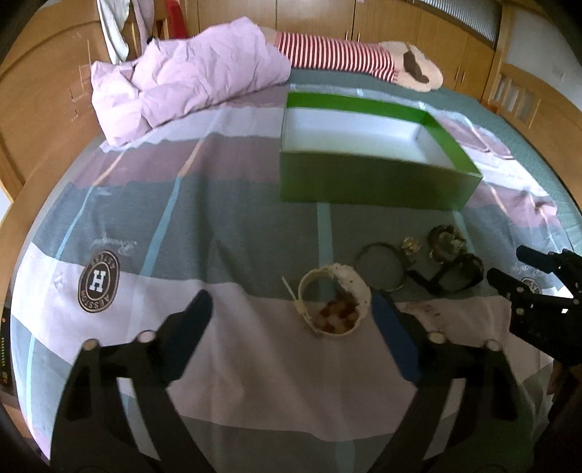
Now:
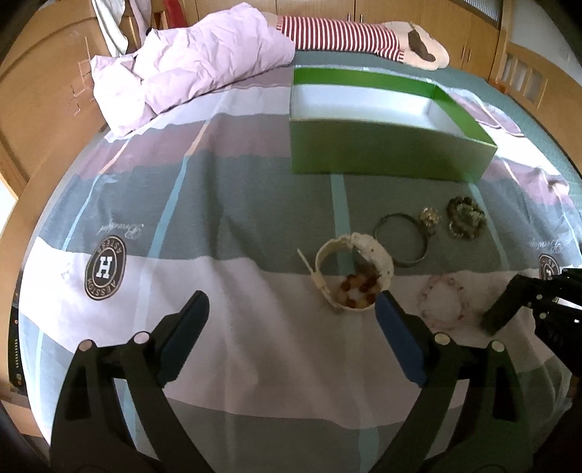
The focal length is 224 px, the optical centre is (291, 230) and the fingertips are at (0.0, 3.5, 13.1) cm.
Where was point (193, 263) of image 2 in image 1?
[184, 284]
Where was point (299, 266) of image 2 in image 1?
[283, 292]
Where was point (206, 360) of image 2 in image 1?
[195, 374]
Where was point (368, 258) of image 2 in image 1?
[347, 288]
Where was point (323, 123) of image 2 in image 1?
[312, 154]
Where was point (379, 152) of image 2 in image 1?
[365, 183]
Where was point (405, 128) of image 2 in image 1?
[391, 161]
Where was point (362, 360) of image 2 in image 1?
[339, 380]
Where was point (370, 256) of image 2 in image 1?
[349, 286]
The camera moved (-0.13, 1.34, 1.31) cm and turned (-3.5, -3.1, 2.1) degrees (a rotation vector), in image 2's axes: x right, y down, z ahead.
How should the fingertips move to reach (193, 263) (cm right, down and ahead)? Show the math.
Match in image 1: (184, 284)
Lens distortion: too large to triangulate
Depth ≈ 19.3 cm
Right of the camera ≈ -9.1 cm
Down from the camera ≈ 3.0 cm
Offset = (right, down, depth) - fingertips = (-9.1, 3.0, 19.3) - (0.0, 3.5, 13.1) = (-9.1, -0.5, 6.2) cm
Between the fingers? no
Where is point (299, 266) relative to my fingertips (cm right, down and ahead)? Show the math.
Match in image 1: (283, 292)
Lens distortion: too large to triangulate
Depth ≈ 19.0 cm
Right of the camera = (x - centre x) × depth / focal length = (299 - 291) × 19.0 / 224 = 0.7 cm
Down from the camera = (y - centre y) × depth / focal length = (266 - 230) × 19.0 / 224 = 3.1 cm
Offset = (right, down, depth) - fingertips = (0.7, 3.1, 19.0) - (0.0, 3.5, 13.1) = (0.7, -0.4, 5.9) cm
Between the fingers? no
